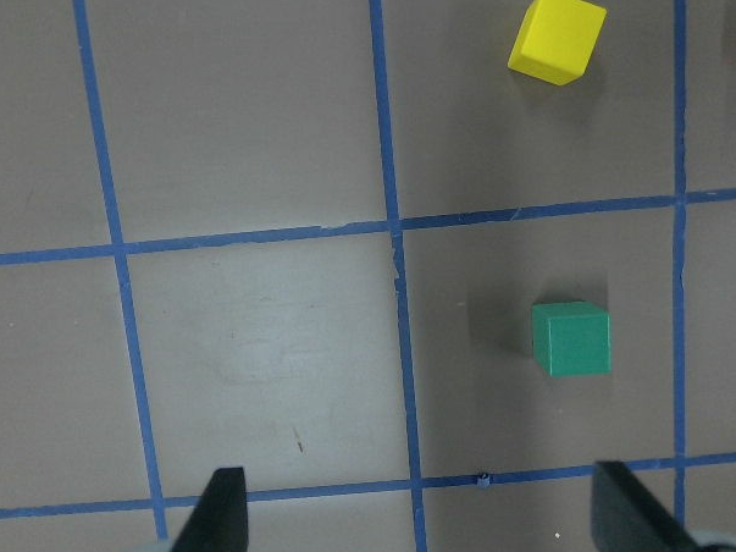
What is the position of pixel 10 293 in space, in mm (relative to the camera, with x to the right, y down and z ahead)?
(-315, 16, 499)

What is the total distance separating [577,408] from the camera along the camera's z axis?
0.508 metres

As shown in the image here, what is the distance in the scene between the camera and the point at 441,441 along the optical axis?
0.515 metres

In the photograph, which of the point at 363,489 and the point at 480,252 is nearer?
the point at 480,252

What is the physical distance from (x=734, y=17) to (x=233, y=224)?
445mm

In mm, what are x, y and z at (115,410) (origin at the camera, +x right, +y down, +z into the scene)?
(-229, 122, 515)

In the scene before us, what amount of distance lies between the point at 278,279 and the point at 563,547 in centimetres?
36.4

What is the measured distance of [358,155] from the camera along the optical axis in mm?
476

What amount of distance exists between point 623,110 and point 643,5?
0.083 metres

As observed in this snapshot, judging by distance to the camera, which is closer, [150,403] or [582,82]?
[582,82]

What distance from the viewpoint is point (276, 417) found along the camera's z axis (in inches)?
20.23

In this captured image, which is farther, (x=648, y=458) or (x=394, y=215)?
(x=648, y=458)

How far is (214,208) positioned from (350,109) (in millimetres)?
143

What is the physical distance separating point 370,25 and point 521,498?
0.438 meters

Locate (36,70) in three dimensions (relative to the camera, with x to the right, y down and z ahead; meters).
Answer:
(-0.275, -0.171, 0.468)

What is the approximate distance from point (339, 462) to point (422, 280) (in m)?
0.185

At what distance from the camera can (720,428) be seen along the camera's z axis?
0.510 m

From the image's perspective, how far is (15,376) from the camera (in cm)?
51.1

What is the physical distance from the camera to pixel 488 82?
1.525ft

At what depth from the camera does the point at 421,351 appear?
1.647 ft

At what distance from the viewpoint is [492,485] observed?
1.711 feet
